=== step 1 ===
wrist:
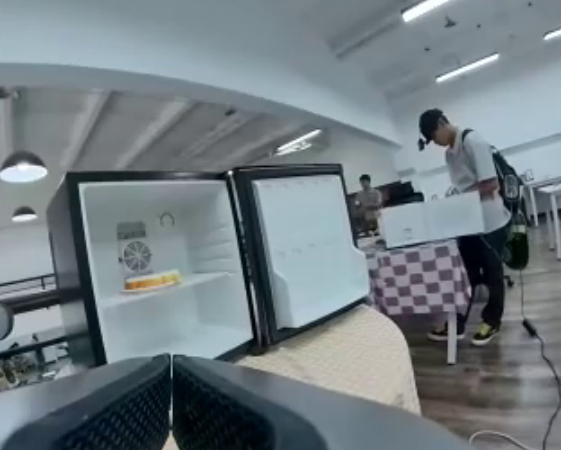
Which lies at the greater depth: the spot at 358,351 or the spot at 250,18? spot at 250,18
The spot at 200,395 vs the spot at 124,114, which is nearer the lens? spot at 200,395
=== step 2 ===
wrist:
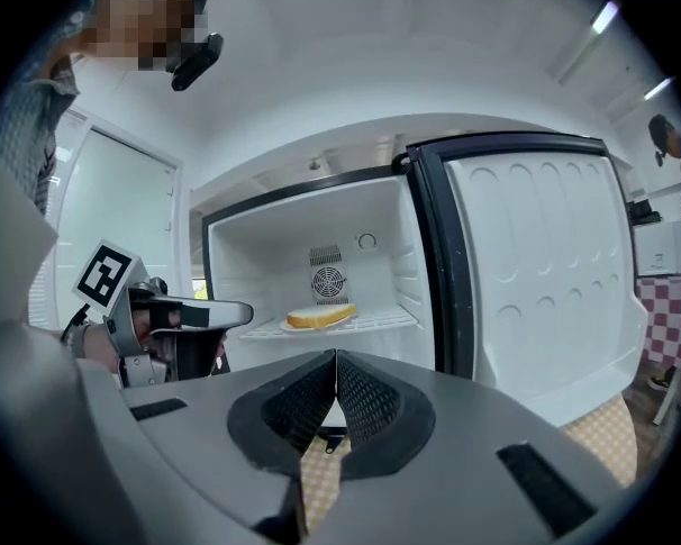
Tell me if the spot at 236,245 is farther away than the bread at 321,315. yes
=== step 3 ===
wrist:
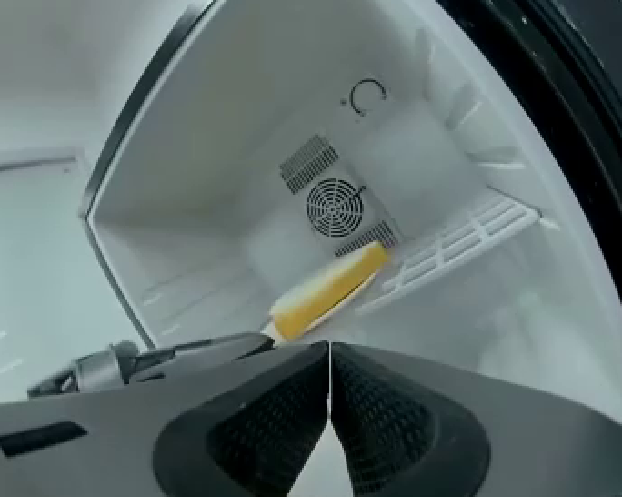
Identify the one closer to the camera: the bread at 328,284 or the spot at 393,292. spot at 393,292
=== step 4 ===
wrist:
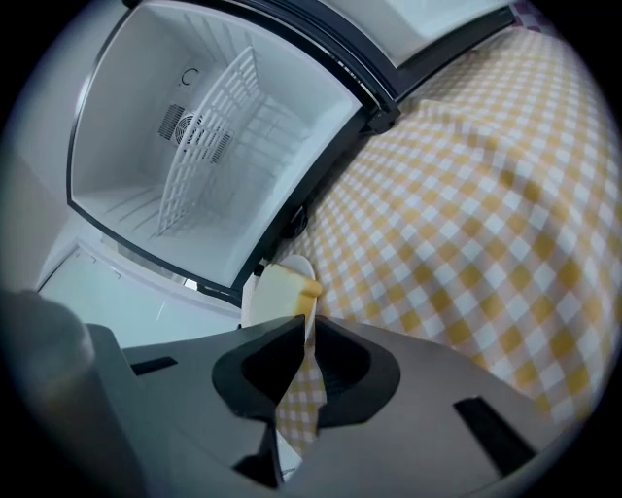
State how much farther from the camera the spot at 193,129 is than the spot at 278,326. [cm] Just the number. 15.1
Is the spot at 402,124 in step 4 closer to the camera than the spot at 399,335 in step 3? yes
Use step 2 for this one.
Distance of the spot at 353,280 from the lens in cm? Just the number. 45.5
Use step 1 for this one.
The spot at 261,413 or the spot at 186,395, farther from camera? spot at 186,395
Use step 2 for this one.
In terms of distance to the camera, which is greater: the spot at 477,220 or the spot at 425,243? spot at 425,243
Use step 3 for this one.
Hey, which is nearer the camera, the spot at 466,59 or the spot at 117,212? spot at 466,59
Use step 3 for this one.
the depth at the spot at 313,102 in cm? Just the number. 32.9
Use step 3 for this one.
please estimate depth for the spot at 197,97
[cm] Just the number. 21.2
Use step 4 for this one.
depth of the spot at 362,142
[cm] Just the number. 19.7
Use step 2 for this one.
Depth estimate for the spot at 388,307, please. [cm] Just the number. 41.9
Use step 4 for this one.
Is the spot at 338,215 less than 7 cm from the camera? no
